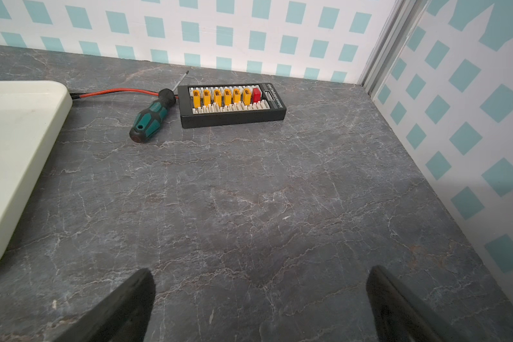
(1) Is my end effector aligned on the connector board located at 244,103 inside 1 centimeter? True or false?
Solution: false
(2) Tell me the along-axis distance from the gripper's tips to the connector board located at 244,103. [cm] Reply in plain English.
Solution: The axial distance from the jaws to the connector board located at 244,103 is 26 centimeters.
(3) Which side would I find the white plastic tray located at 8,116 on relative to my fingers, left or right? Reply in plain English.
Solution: For alignment with the white plastic tray located at 8,116, the direction of travel is left.
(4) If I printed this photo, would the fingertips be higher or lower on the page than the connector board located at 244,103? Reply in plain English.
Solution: In the photo, the fingertips appear lower than the connector board located at 244,103.
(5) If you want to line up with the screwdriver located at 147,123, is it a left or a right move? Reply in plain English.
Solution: From the hand's current position, the screwdriver located at 147,123 is to the left.
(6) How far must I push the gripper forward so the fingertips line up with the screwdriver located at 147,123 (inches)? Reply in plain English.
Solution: Moving straight along its axis, the tool tip reaches the level of the screwdriver located at 147,123 after 7 inches.
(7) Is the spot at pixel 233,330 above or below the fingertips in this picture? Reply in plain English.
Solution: In the picture, the spot at pixel 233,330 is below the fingertips.
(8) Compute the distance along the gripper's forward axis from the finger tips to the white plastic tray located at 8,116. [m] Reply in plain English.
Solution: In the pointing direction, the distance still to close between the jaws and the white plastic tray located at 8,116 is 0.18 meters.
